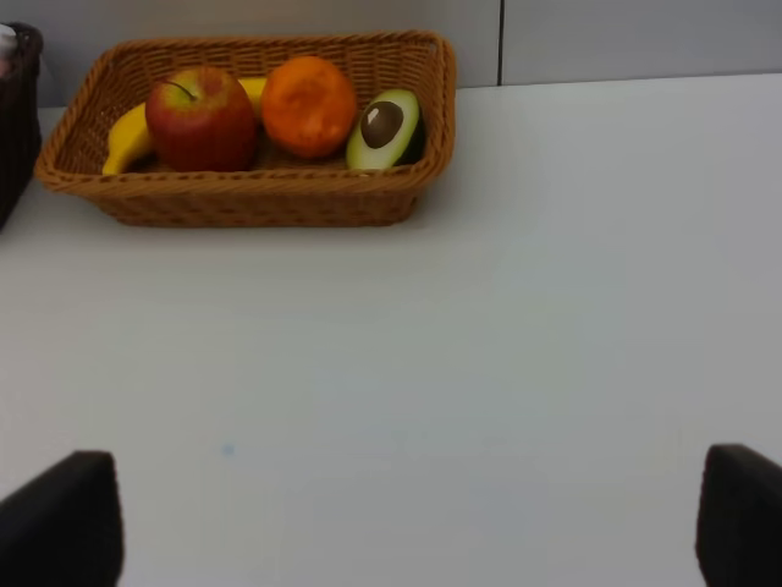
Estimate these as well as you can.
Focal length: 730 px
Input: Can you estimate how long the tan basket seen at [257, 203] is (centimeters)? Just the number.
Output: 29.3
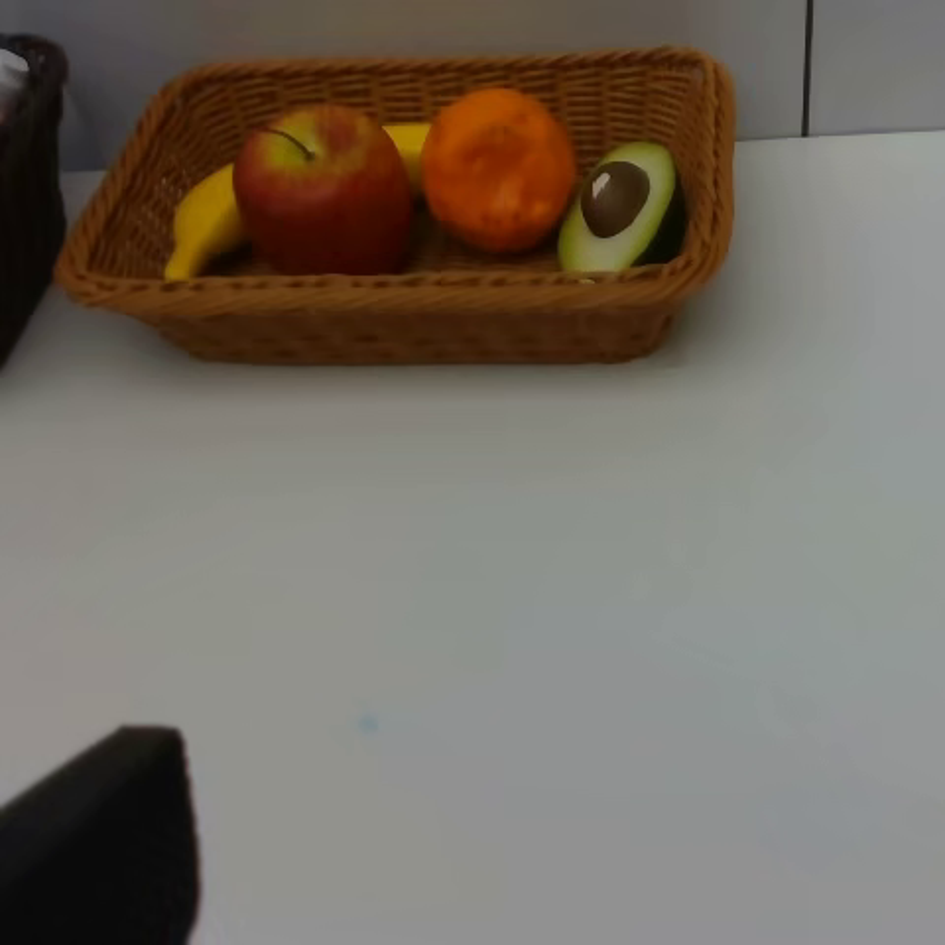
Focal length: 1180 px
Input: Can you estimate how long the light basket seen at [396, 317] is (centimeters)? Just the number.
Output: 29.3
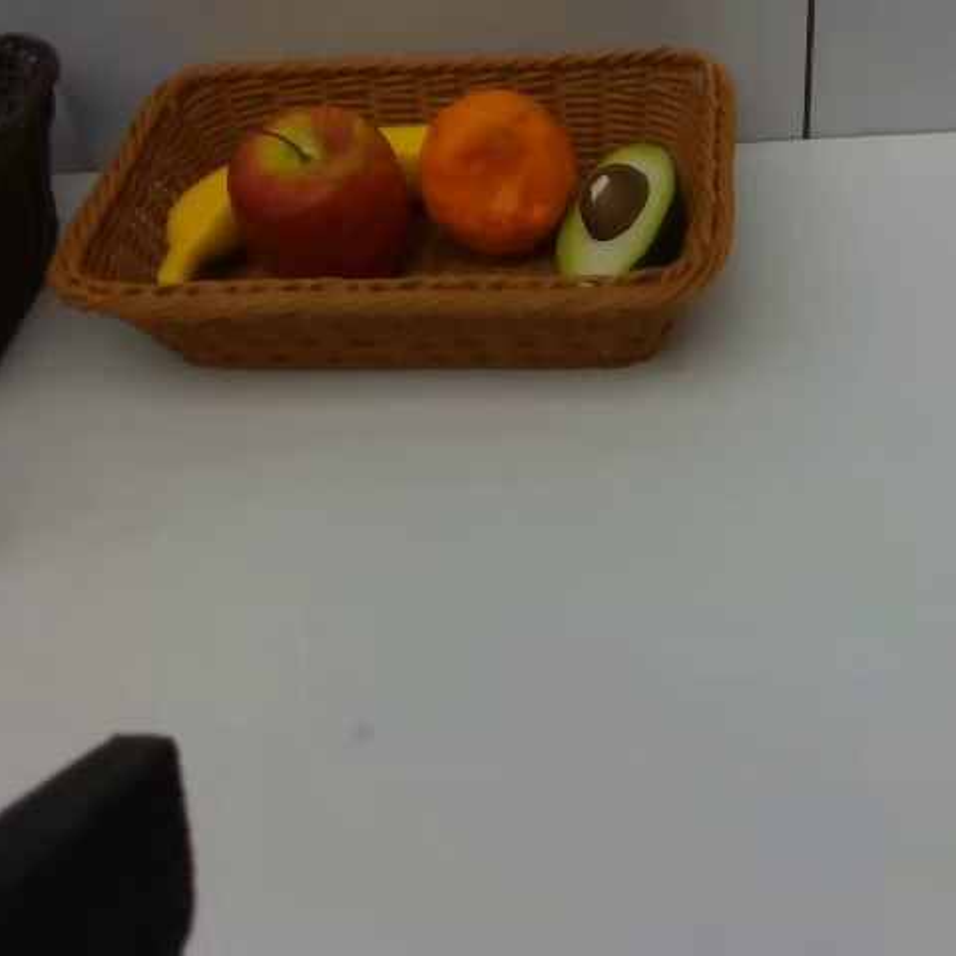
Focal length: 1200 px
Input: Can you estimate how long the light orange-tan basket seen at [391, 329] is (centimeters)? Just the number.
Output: 29.3
